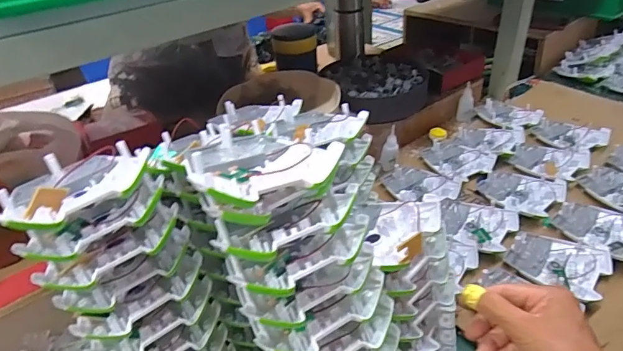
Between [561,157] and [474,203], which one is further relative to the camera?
[561,157]

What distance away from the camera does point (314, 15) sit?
1.382 metres

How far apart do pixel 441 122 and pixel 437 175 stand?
218 mm

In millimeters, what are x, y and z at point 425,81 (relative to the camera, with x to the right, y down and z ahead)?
(219, -180, 822)

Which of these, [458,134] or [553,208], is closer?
[553,208]

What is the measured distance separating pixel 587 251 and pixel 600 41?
766 millimetres

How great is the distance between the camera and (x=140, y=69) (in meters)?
0.779

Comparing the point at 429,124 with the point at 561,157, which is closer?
the point at 561,157

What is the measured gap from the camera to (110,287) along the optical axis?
32.9cm

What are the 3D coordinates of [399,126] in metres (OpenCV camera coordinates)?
(0.160, -0.090, 0.781)

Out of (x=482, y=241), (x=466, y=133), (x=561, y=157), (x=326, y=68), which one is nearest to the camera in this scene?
(x=482, y=241)

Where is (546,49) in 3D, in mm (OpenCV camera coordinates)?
(560, -299, 1021)

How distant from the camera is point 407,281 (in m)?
0.363

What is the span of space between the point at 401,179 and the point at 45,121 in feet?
1.725

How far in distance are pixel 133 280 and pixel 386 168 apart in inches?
20.12

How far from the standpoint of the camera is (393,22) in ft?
4.834

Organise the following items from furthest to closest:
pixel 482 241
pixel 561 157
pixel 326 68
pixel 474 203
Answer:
pixel 326 68
pixel 561 157
pixel 474 203
pixel 482 241

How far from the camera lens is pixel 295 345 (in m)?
0.296

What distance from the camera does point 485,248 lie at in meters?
0.577

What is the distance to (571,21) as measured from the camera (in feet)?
3.450

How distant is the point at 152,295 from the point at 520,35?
84.7 centimetres

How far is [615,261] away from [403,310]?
0.355 m

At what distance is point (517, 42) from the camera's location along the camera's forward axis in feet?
2.866
